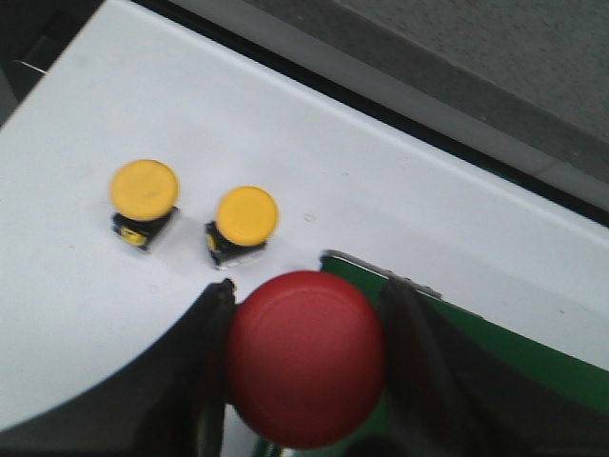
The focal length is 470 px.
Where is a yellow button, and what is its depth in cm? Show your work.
Pixel: (145, 188)
Edge pixels: (144, 160), (144, 220)
Apparent size = 220 - 160 = 60 px
Real size ≈ 3.6 cm
Distance = focal length × real size / apparent size = 470 × 3.6 / 60 = 28.2 cm
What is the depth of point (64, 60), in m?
0.366
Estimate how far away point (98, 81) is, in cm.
36.7
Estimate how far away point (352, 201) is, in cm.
38.9
